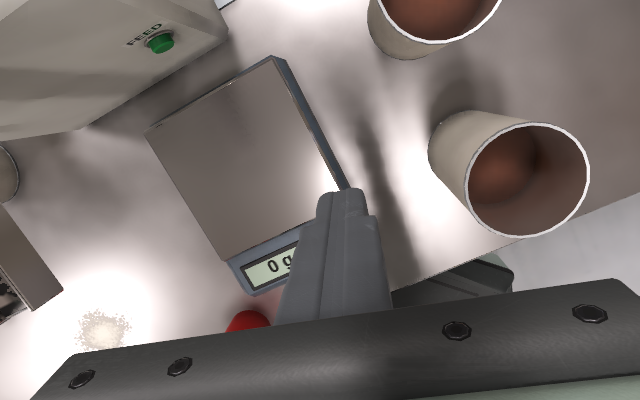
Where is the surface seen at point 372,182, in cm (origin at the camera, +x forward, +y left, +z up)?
(51.8, -7.1, 2.4)

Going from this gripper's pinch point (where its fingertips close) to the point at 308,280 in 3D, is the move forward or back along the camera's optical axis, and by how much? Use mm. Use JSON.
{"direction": "back", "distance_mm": 75}

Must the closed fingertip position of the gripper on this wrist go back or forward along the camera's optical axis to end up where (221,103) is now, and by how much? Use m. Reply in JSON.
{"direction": "forward", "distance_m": 0.267}

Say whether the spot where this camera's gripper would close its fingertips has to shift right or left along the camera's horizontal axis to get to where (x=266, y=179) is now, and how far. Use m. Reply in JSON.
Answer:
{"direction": "left", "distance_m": 0.078}

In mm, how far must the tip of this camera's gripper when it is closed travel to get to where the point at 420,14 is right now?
245

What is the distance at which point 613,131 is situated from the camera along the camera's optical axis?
1.551ft

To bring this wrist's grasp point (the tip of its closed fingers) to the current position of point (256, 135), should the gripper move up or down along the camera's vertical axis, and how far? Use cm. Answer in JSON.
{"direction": "up", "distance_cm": 8.3}

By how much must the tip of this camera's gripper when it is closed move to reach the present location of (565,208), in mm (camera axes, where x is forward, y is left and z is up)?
(151, -203, -1)

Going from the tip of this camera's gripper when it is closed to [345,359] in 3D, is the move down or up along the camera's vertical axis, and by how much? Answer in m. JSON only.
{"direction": "down", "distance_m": 0.020}

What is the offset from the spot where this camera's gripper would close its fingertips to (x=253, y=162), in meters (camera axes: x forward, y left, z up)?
(0.284, 0.093, 0.052)

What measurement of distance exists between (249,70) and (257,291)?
11.39 inches

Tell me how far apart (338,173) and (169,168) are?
21.2 cm

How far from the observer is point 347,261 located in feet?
0.38

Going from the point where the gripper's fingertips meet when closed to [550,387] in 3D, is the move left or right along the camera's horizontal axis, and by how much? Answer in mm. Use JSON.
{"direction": "right", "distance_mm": 19}

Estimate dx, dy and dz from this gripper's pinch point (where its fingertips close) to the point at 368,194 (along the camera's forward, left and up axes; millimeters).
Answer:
(338, -54, 14)

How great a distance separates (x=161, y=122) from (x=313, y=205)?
0.21 meters

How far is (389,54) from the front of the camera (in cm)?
46.1

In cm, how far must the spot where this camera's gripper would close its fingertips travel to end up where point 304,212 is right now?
29.8

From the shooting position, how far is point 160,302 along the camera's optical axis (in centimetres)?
60.3

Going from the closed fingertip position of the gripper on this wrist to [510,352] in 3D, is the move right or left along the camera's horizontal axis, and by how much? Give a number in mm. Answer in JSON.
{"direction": "right", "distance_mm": 17}
